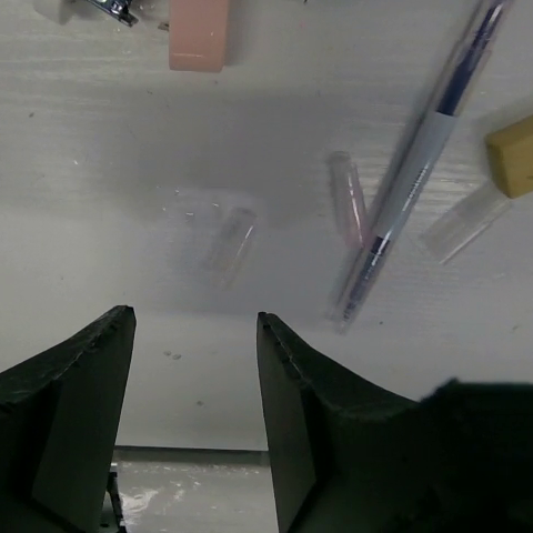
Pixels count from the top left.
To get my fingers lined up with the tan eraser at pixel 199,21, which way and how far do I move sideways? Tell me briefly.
3 millimetres right to line up with the tan eraser at pixel 199,21.

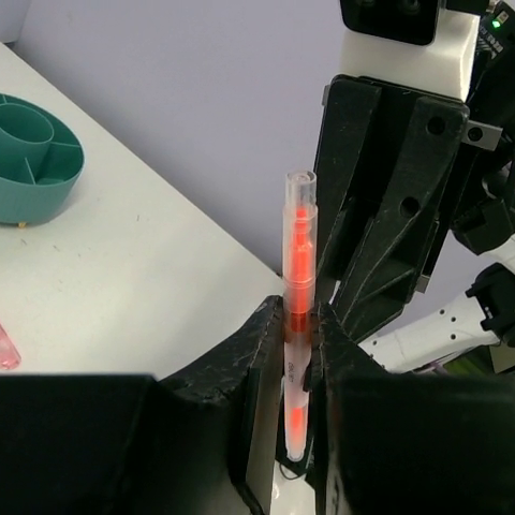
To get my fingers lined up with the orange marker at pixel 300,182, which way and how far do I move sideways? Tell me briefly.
2 millimetres right to line up with the orange marker at pixel 300,182.

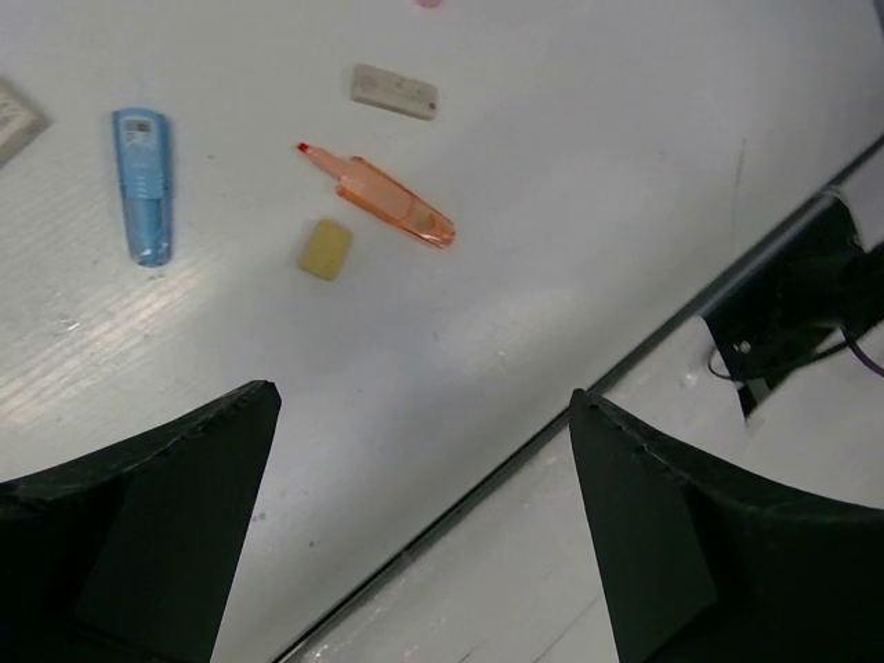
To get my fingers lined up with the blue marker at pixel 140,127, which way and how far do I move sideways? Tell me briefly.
159 millimetres left to line up with the blue marker at pixel 140,127.

